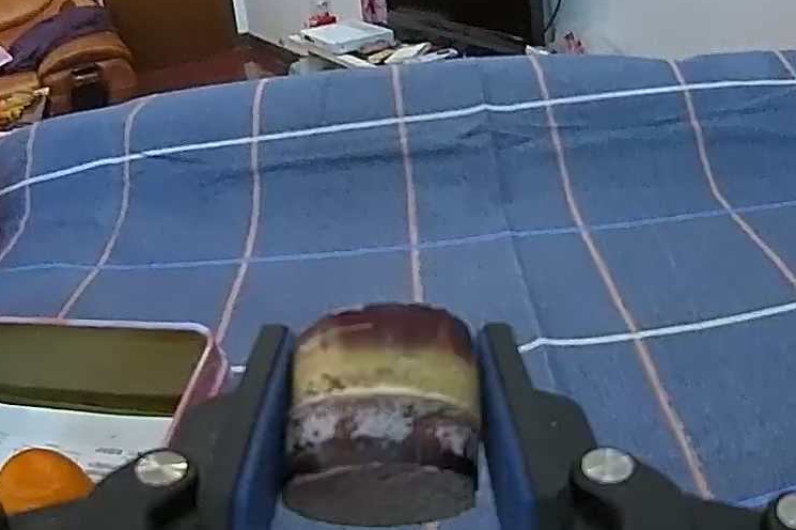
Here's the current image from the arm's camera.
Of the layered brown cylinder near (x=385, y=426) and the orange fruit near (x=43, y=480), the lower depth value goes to the layered brown cylinder.
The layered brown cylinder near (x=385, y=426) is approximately 2.9 cm in width.
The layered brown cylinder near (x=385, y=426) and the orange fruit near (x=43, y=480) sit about 14.7 cm from each other.
